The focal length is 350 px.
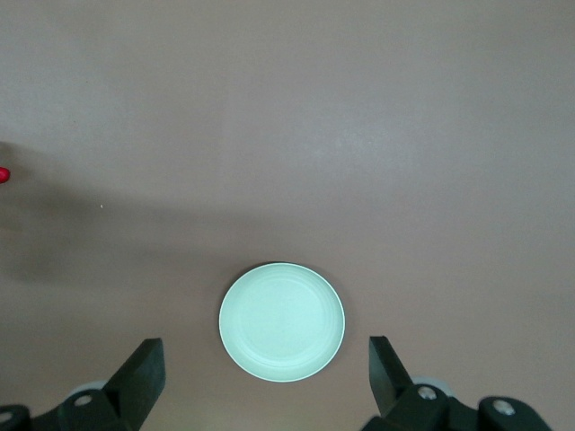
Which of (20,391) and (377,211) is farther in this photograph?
(20,391)

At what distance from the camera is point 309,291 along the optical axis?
62.0cm

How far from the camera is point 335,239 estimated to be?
0.61 metres

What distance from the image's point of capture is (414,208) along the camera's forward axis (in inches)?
23.80

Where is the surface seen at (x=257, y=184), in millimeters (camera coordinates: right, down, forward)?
(-56, -56, 606)

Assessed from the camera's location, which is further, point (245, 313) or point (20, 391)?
point (20, 391)

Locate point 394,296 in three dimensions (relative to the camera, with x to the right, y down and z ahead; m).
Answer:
(0.190, 0.144, 0.626)

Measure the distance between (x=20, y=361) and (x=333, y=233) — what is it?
0.64 m

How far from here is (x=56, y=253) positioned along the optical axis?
2.069 feet

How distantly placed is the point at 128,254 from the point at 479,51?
0.70 m

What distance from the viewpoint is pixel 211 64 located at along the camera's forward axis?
58.1 cm

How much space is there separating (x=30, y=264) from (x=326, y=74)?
63.2 cm

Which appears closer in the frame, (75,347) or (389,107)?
(389,107)

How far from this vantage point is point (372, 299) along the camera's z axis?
24.69 inches

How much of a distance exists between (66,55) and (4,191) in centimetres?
26.7

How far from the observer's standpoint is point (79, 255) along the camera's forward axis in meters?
0.63

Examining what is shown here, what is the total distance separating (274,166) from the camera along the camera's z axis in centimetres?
60.1

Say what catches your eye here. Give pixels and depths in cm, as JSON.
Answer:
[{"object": "green plate", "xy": [280, 321], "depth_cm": 62.7}]
